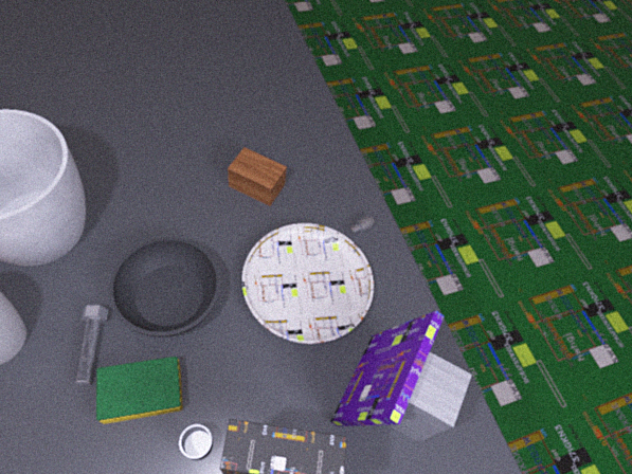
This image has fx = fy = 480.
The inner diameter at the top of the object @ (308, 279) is 16.5 cm.
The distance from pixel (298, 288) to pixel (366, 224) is 13.7 cm.
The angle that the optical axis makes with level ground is 59 degrees.
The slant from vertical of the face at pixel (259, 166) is 90 degrees.
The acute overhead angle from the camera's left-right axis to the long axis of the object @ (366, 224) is 33 degrees.
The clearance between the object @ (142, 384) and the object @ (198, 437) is 2.6 cm.
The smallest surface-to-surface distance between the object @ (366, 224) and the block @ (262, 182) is 11.7 cm.
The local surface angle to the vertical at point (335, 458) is 90 degrees.
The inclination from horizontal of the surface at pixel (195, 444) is 0 degrees.
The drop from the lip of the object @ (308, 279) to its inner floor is 1.4 cm.
